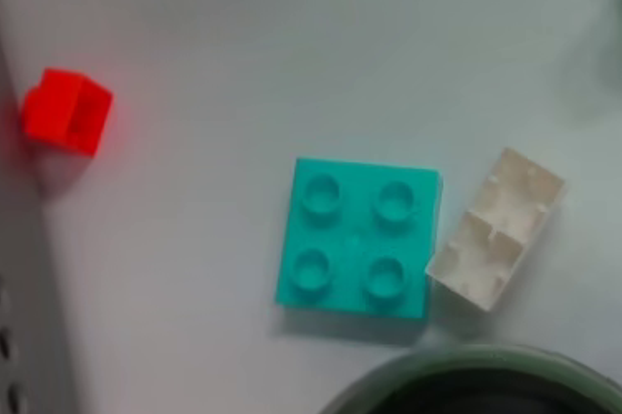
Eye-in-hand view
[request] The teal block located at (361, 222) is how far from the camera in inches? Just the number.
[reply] 8
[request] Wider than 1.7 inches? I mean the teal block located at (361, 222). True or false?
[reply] False.
